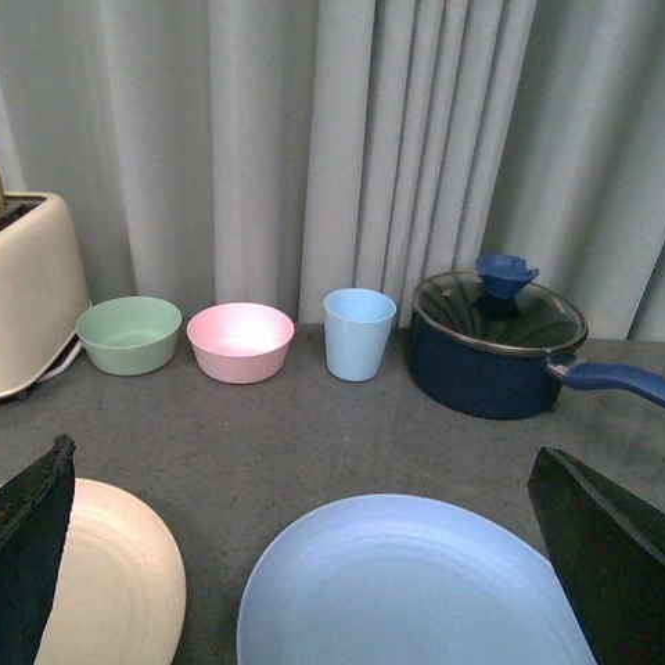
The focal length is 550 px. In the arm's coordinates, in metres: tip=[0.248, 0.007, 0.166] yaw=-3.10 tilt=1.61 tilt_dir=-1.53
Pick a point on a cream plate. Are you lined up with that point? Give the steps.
Cream plate: at (108, 581)
Where the gripper would land if lowered straight down: below the picture
Gap right in the picture ~ -0.115 m
Gap up in the picture ~ 0.177 m
Picture right, in the arm's axes = (cos(yaw), sin(yaw)) = (cos(-3.10), sin(-3.10)) = (-0.999, -0.042)
Picture up, in the arm's axes = (-sin(yaw), cos(yaw)) = (0.042, -0.999)
Move = gap right * picture right + gap up * picture up = -0.115 * (-0.999, -0.042) + 0.177 * (0.042, -0.999) = (0.122, -0.172) m
Goal = tip + move = (0.248, 0.007) + (0.122, -0.172) = (0.370, -0.165) m
Distance to move = sqrt(0.122**2 + (-0.172)**2) = 0.211 m
Lined up (within 0.02 m)? 0.211 >= 0.02, so no
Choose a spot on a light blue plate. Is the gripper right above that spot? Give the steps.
Light blue plate: at (412, 589)
Where the gripper would land if lowered straight down: below the picture
Gap right in the picture ~ 0.094 m
Gap up in the picture ~ 0.177 m
Picture right, in the arm's axes = (cos(yaw), sin(yaw)) = (cos(-3.10), sin(-3.10)) = (-0.999, -0.042)
Picture up, in the arm's axes = (-sin(yaw), cos(yaw)) = (0.042, -0.999)
Move = gap right * picture right + gap up * picture up = 0.094 * (-0.999, -0.042) + 0.177 * (0.042, -0.999) = (-0.086, -0.181) m
Goal = tip + move = (0.248, 0.007) + (-0.086, -0.181) = (0.162, -0.174) m
Distance to move = sqrt((-0.086)**2 + (-0.181)**2) = 0.200 m
Lined up (within 0.02 m)? 0.200 >= 0.02, so no
